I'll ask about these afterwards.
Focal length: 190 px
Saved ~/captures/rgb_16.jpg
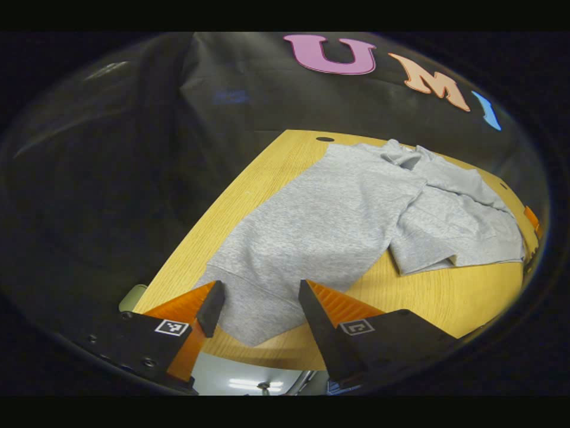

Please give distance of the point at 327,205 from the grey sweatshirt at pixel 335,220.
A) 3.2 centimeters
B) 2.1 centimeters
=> A)
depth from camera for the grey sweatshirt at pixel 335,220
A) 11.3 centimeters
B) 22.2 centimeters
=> B)
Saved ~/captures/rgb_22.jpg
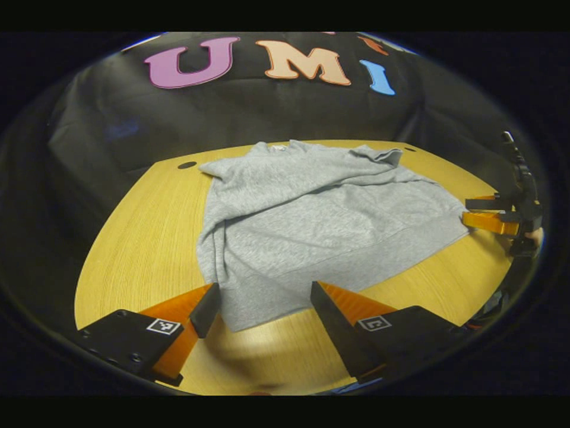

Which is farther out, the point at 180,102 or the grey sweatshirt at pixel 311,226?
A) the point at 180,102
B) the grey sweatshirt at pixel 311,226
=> A)
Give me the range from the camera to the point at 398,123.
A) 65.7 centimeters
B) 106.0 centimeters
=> A)
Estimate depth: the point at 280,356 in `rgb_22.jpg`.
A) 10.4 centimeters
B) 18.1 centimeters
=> A)
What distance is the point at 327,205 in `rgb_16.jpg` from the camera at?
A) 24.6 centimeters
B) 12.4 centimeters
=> A)
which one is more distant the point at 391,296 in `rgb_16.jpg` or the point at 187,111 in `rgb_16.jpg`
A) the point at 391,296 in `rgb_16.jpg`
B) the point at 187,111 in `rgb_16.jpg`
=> B)
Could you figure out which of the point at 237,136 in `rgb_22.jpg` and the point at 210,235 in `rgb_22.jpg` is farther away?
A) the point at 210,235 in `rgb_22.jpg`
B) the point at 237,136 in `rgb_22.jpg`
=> B)
